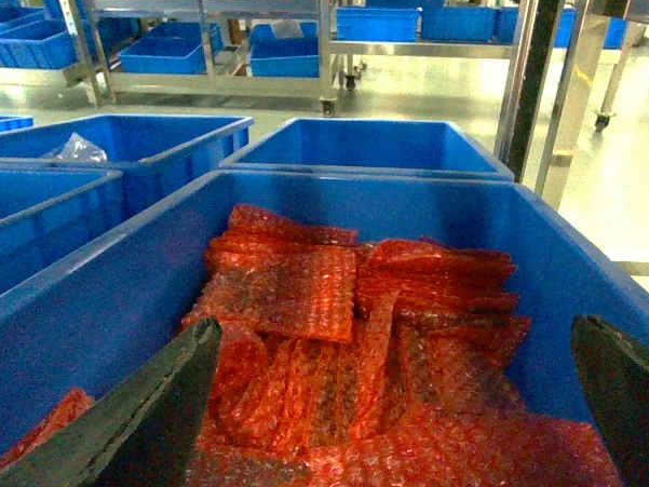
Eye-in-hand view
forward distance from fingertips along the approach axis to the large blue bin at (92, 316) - 0.13 m
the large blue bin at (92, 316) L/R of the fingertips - left
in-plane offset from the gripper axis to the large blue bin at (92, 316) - left: 0.17 m / down: 0.11 m
